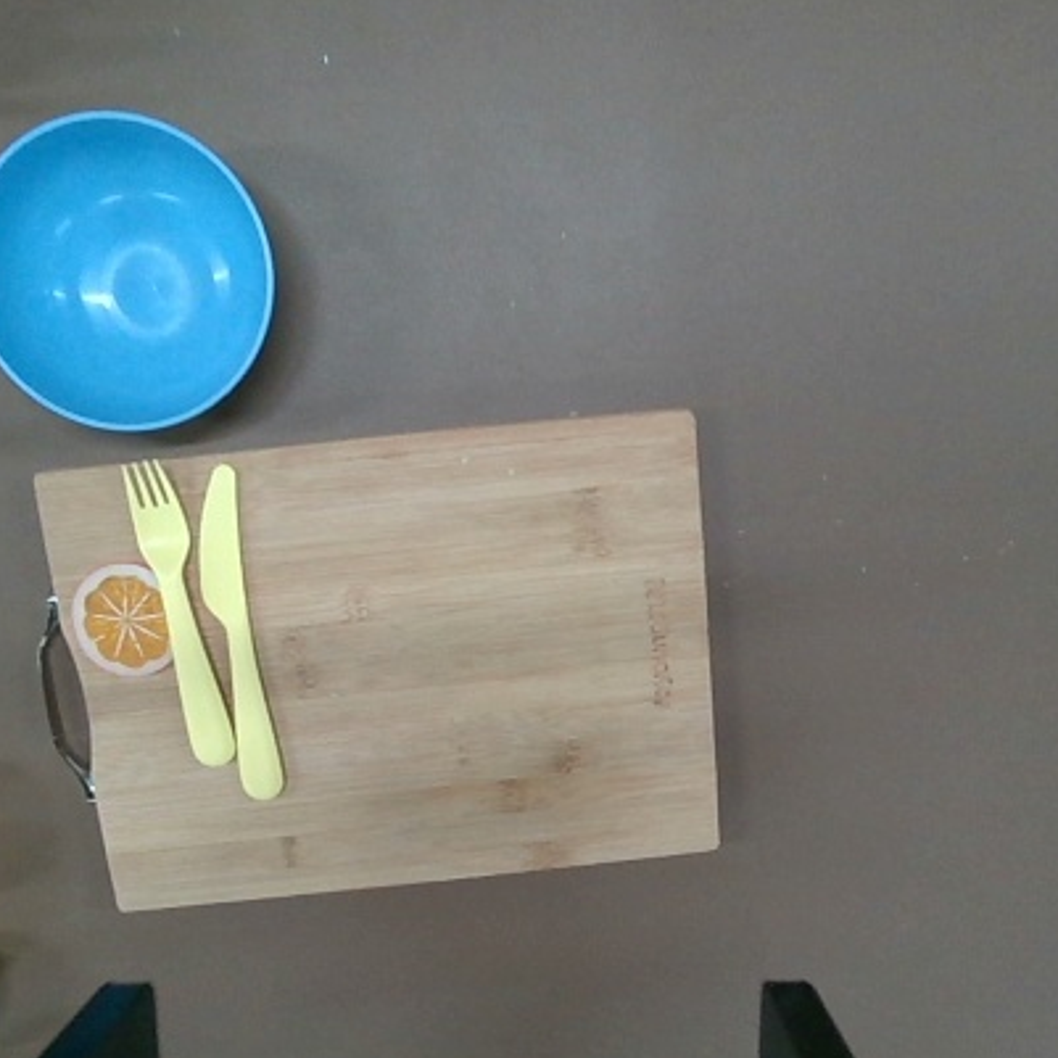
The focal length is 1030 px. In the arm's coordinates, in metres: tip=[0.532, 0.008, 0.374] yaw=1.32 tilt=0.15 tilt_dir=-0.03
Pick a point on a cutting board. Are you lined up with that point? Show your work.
Cutting board: at (478, 600)
Going straight down, the gripper lands at: (480, 572)
Gap right in the image ≈ -0.001 m
Gap up in the image ≈ -0.015 m
Image right, in the arm's axes = (cos(yaw), sin(yaw)) = (cos(1.32), sin(1.32)) = (0.248, 0.969)
Image up, in the arm's axes = (-sin(yaw), cos(yaw)) = (-0.969, 0.248)
Move = gap right × image right + gap up × image up = -0.001 × (0.248, 0.969) + (-0.015) × (-0.969, 0.248) = (0.014, -0.005) m
Target = tip + move = (0.532, 0.008) + (0.014, -0.005) = (0.546, 0.003) m
Length of the move = √(0.014² + (-0.005)²) = 0.015 m
Lined up (within 0.02 m)? 0.015 < 0.02, so yes
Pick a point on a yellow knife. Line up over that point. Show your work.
Yellow knife: at (220, 515)
Going straight down, the gripper lands at: (480, 572)
Gap right in the image ≈ -0.128 m
Gap up in the image ≈ 0.032 m
Image right, in the arm's axes = (cos(yaw), sin(yaw)) = (cos(1.32), sin(1.32)) = (0.248, 0.969)
Image up, in the arm's axes = (-sin(yaw), cos(yaw)) = (-0.969, 0.248)
Move = gap right × image right + gap up × image up = -0.128 × (0.248, 0.969) + 0.032 × (-0.969, 0.248) = (-0.063, -0.116) m
Target = tip + move = (0.532, 0.008) + (-0.063, -0.116) = (0.469, -0.108) m
Length of the move = √((-0.063)² + (-0.116)²) = 0.132 m
Lined up to begin with (within 0.02 m)? 0.132 ≥ 0.02, so no
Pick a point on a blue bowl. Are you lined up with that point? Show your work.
Blue bowl: at (114, 251)
Going straight down, the gripper lands at: (480, 572)
Gap right in the image ≈ -0.167 m
Gap up in the image ≈ 0.157 m
Image right, in the arm's axes = (cos(yaw), sin(yaw)) = (cos(1.32), sin(1.32)) = (0.248, 0.969)
Image up, in the arm's axes = (-sin(yaw), cos(yaw)) = (-0.969, 0.248)
Move = gap right × image right + gap up × image up = -0.167 × (0.248, 0.969) + 0.157 × (-0.969, 0.248) = (-0.194, -0.123) m
Target = tip + move = (0.532, 0.008) + (-0.194, -0.123) = (0.338, -0.115) m
Length of the move = √((-0.194)² + (-0.123)²) = 0.230 m
Lined up (within 0.02 m)? 0.230 ≥ 0.02, so no
